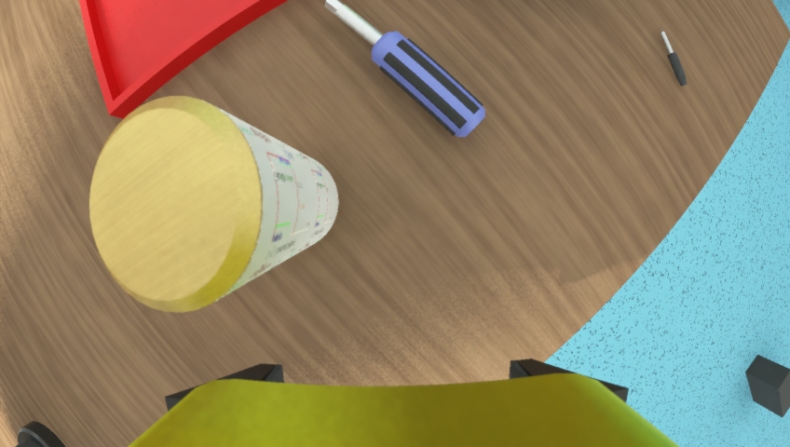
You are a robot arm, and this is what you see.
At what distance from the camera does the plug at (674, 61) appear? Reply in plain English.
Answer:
The camera is separated from the plug at (674, 61) by 198 millimeters.
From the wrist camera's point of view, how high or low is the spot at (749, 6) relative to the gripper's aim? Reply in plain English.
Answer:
The up/down move of the end effector in its own frame that lines it up with the spot at (749, 6) is 277 millimeters up.
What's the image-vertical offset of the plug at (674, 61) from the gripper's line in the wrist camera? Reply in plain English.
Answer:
Relative to where the jaws point in the wrist view, the plug at (674, 61) is 180 millimeters up.
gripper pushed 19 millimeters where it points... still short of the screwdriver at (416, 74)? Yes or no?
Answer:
yes
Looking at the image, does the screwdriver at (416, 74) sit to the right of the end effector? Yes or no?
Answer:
yes
